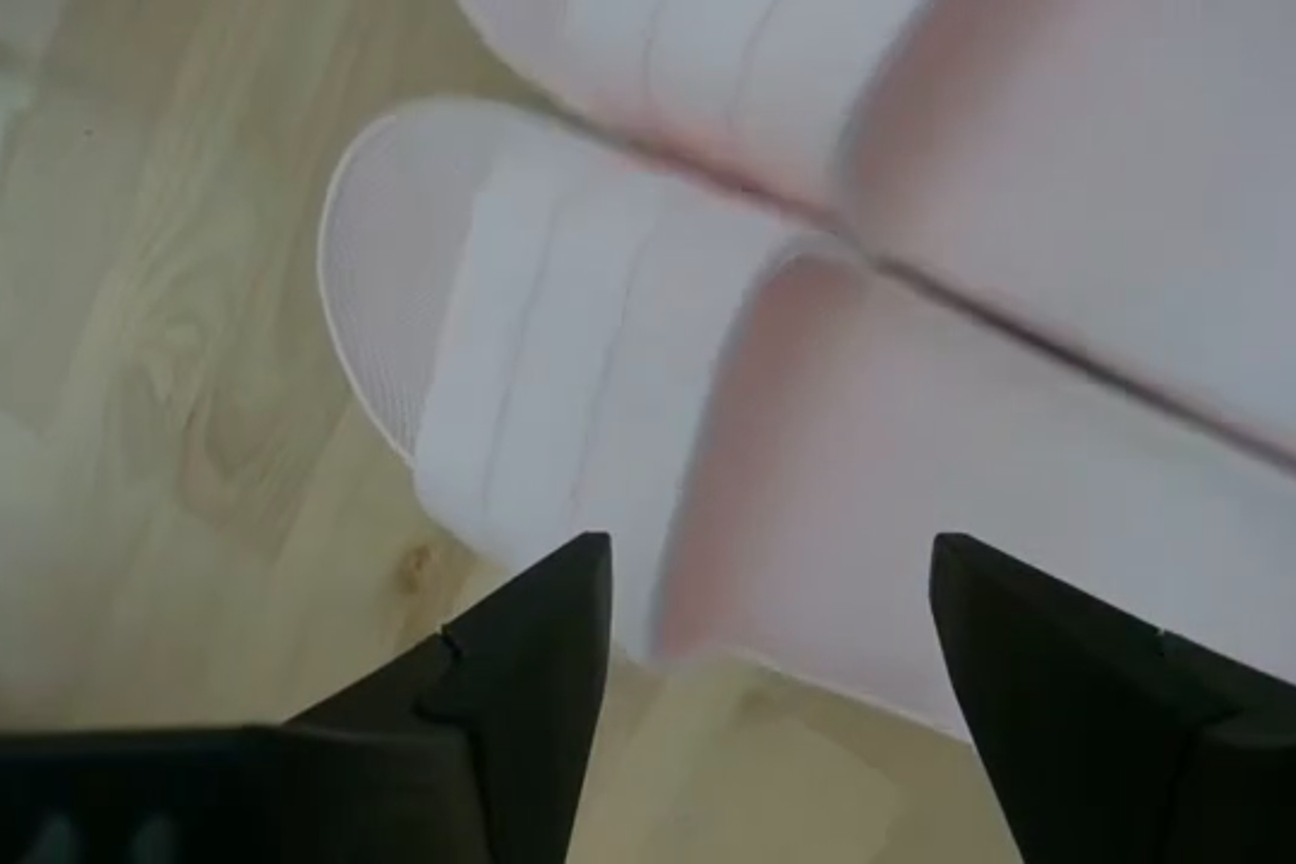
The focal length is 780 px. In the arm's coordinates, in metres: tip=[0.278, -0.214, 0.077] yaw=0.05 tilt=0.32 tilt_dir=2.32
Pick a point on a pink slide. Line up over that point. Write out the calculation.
Pink slide: at (908, 423)
Spot straight below the gripper: (823, 482)
Error right in the image ≈ 0.020 m
Error up in the image ≈ 0.014 m
Image right, in the arm's axes = (cos(yaw), sin(yaw)) = (cos(0.05), sin(0.05)) = (0.999, 0.050)
Image up, in the arm's axes = (-sin(yaw), cos(yaw)) = (-0.050, 0.999)
Move = error right × image right + error up × image up = 0.020 × (0.999, 0.050) + 0.014 × (-0.050, 0.999) = (0.019, 0.015) m
Goal = tip + move = (0.278, -0.214) + (0.019, 0.015) = (0.297, -0.199) m
Distance to move = √(0.019² + 0.015²) = 0.024 m
Lined up before the move (within 0.02 m)? 0.024 ≥ 0.02, so no
